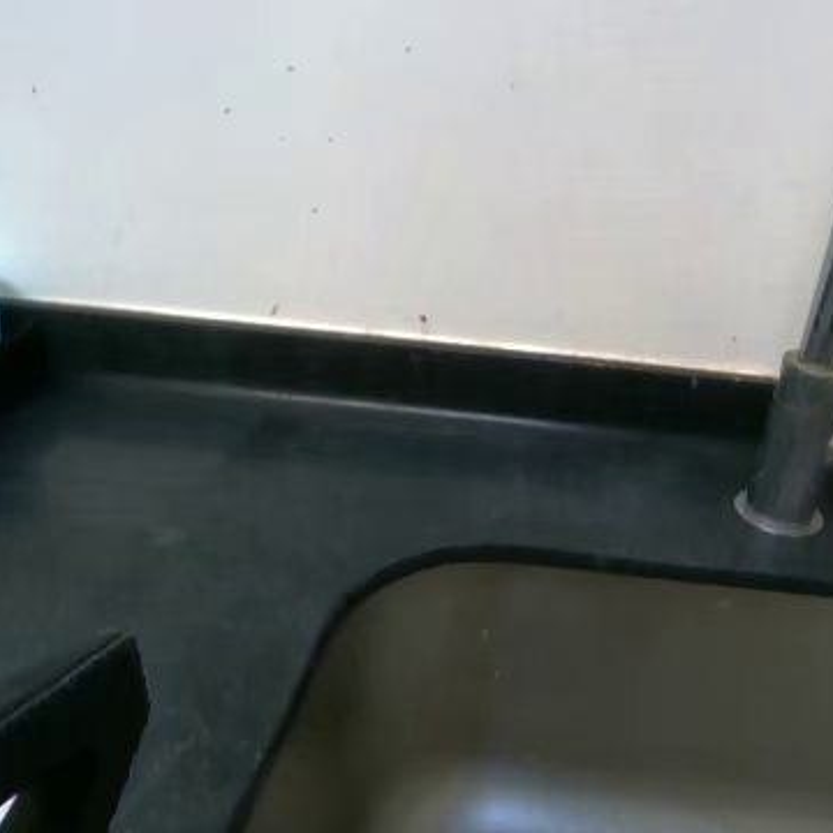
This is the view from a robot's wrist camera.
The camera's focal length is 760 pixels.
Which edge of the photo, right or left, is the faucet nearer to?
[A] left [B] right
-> [B]
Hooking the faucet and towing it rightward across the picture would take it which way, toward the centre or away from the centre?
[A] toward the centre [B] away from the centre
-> [B]
